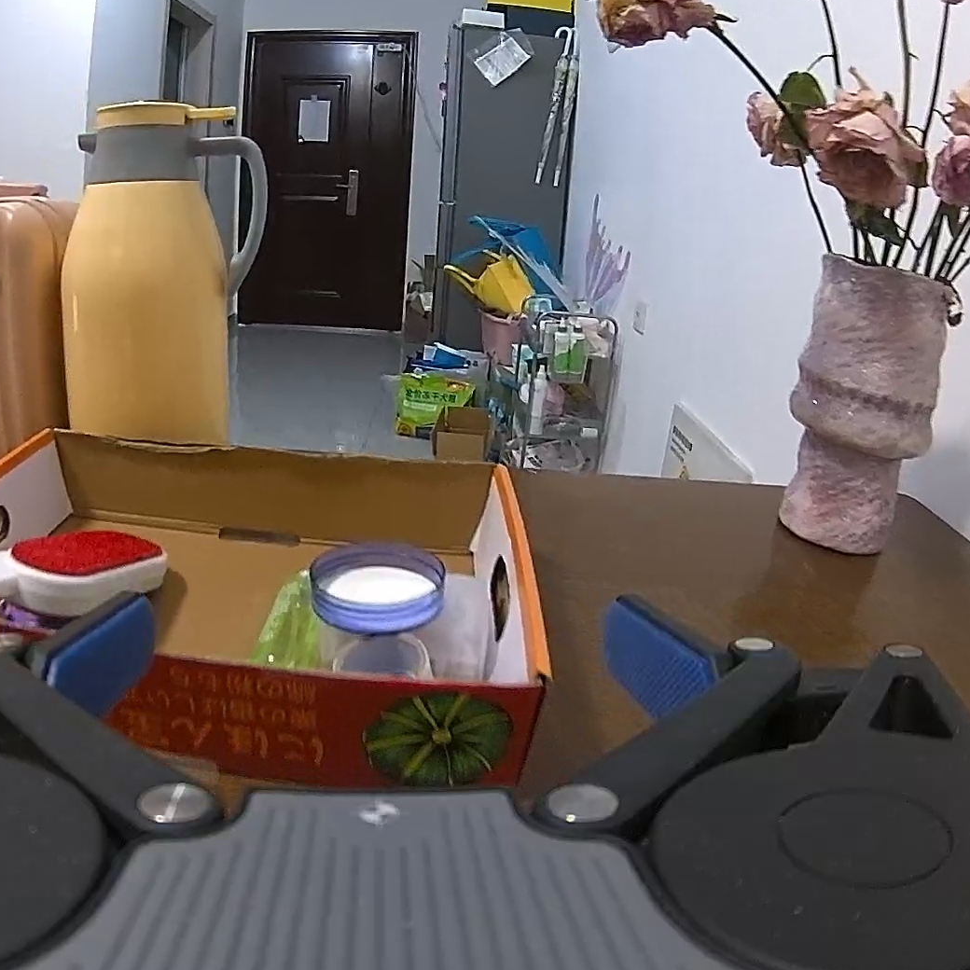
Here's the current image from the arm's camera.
Tell me the width of the blue-rimmed lid in the real world. A rough figure will do. Something like 0.06 meters.
Quick one: depth of the blue-rimmed lid? A rough figure will do. 0.32 meters, roughly.
